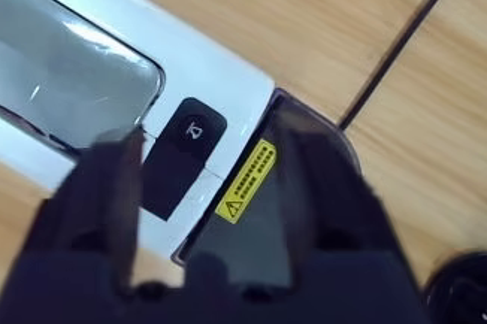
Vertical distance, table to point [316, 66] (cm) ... 0
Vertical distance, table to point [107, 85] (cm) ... 22
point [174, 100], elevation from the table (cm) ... 22
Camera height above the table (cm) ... 39
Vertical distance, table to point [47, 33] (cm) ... 22
